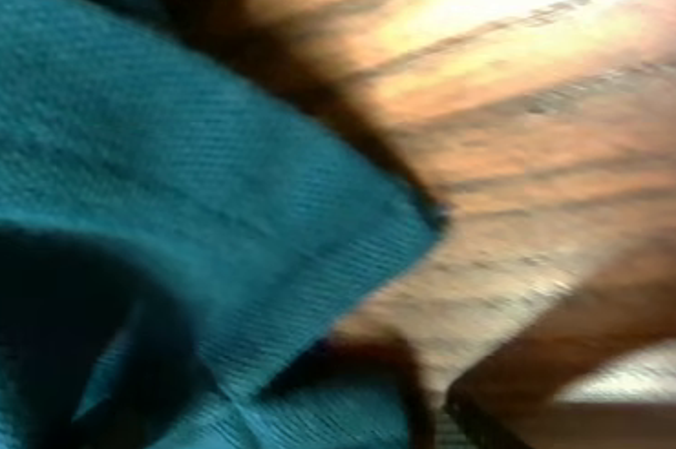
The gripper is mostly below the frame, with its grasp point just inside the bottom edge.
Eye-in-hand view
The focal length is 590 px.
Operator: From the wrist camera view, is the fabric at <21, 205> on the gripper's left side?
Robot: yes
